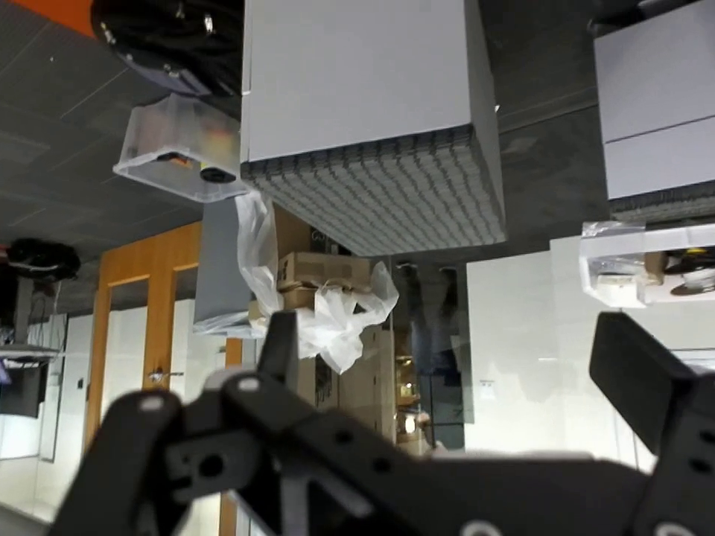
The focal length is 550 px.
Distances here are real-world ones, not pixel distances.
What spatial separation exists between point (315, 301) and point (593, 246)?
99.3 cm

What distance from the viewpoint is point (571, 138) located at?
2202 millimetres

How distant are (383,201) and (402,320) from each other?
3452 mm

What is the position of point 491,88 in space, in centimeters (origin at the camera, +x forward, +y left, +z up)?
(166.9, -40.3, 54.2)

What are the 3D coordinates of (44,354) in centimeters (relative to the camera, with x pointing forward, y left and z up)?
(432.9, 252.3, -69.9)

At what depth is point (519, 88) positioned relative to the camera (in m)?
1.847

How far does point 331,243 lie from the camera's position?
7.643 ft

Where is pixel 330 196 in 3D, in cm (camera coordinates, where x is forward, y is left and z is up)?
(122.2, 6.2, 15.9)

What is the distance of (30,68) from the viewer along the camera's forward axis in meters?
1.794

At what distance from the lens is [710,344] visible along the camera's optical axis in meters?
2.991

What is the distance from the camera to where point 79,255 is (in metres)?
4.293

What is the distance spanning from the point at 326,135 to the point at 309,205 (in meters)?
0.247

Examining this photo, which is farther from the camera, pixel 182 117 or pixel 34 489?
pixel 34 489

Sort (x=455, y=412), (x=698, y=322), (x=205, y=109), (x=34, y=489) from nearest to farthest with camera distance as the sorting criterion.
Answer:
(x=205, y=109) → (x=698, y=322) → (x=455, y=412) → (x=34, y=489)

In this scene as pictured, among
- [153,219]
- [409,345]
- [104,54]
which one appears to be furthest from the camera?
[409,345]

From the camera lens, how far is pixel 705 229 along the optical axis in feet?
4.379

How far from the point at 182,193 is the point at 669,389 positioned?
2.213 meters

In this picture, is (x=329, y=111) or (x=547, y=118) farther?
(x=547, y=118)

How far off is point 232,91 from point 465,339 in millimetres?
3196

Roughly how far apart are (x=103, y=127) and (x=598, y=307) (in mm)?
2920

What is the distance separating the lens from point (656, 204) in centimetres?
132.7

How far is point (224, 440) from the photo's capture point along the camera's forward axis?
4.41 inches
